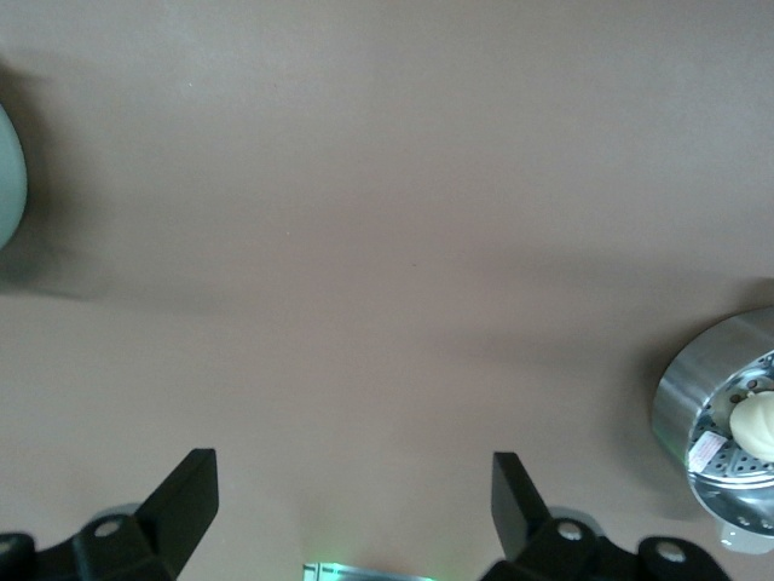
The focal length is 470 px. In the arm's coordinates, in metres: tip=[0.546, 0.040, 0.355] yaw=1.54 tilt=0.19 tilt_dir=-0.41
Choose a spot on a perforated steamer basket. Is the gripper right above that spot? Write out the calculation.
Perforated steamer basket: pixel (723, 366)
Spot straight below the gripper: (399, 252)
Offset right in the image ≈ 0.322 m
Offset up in the image ≈ -0.100 m
Image right, in the arm's axes = (cos(yaw), sin(yaw)) = (cos(1.54), sin(1.54)) = (0.031, 1.000)
Image up, in the arm's axes = (-sin(yaw), cos(yaw)) = (-1.000, 0.031)
Move = offset right × image right + offset up × image up = 0.322 × (0.031, 1.000) + (-0.100) × (-1.000, 0.031) = (0.110, 0.319) m
Target = tip + move = (0.546, 0.040) + (0.110, 0.319) = (0.656, 0.359) m
Length of the move = √(0.110² + 0.319²) = 0.337 m
Lined up (within 0.02 m)? 0.337 ≥ 0.02, so no
